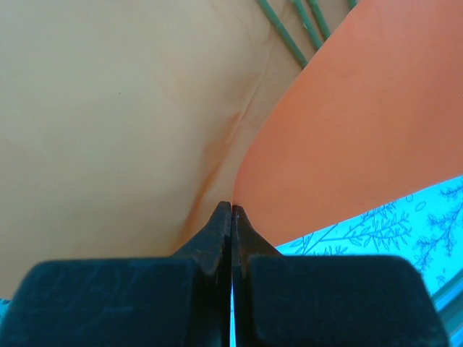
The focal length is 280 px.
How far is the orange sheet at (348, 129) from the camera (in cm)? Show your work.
Physical size ≈ 13.5 cm
Edges: (348, 16), (348, 217)
Apparent size = 217 - 16 = 201 px
Distance from the camera = focal length · physical size / apparent size = 280 · 13.5 / 201 = 18.8 cm
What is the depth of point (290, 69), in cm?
19.0
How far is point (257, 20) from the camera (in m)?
0.188
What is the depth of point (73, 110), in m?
0.157
